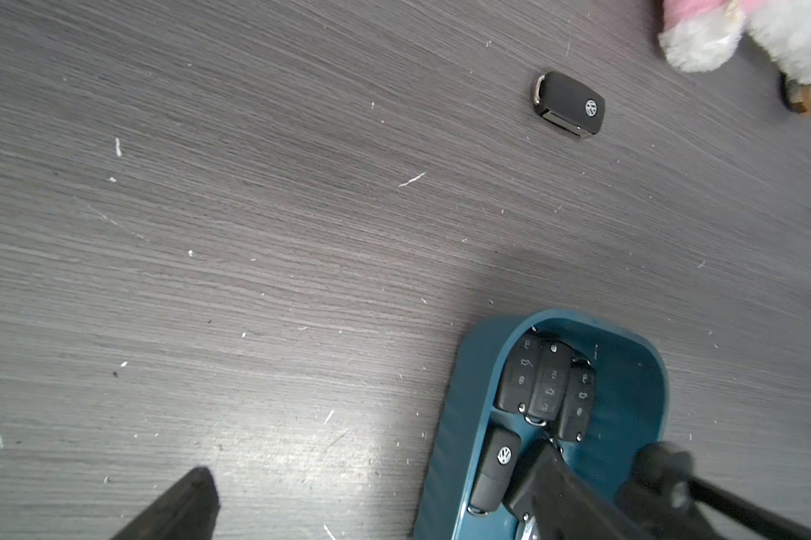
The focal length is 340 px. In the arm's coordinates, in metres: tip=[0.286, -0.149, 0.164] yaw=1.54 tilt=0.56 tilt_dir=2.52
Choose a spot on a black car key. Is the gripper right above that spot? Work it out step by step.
Black car key: pixel (500, 450)
Spot straight below the gripper: (299, 371)
Error right in the image ≈ 0.149 m
Error up in the image ≈ -0.064 m
Image right, in the arm's axes = (cos(yaw), sin(yaw)) = (cos(1.54), sin(1.54)) = (0.031, 1.000)
Image up, in the arm's axes = (-sin(yaw), cos(yaw)) = (-1.000, 0.031)
Move = error right * image right + error up * image up = 0.149 * (0.031, 1.000) + (-0.064) * (-1.000, 0.031) = (0.069, 0.147) m
New position = tip + move = (0.286, -0.149) + (0.069, 0.147) = (0.355, -0.002) m
Distance to move = sqrt(0.069^2 + 0.147^2) = 0.162 m
Lined up (within 0.02 m)? 0.162 >= 0.02, so no
